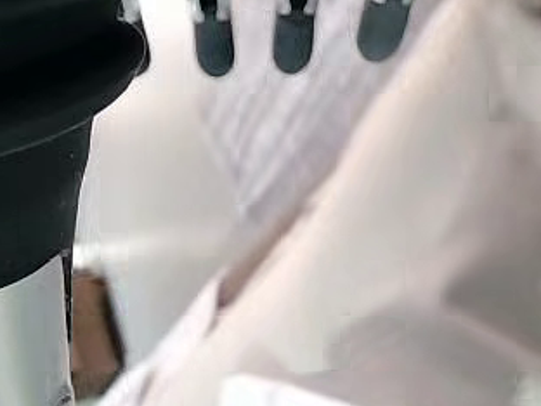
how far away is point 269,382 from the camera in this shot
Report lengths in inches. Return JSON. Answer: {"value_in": 19.1}
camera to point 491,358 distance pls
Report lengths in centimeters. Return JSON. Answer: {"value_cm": 39.1}
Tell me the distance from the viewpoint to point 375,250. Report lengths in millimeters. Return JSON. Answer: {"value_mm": 449}
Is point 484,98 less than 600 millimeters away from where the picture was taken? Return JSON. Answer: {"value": true}
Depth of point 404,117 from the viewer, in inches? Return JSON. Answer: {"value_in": 19.3}
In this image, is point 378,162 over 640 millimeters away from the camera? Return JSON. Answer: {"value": false}
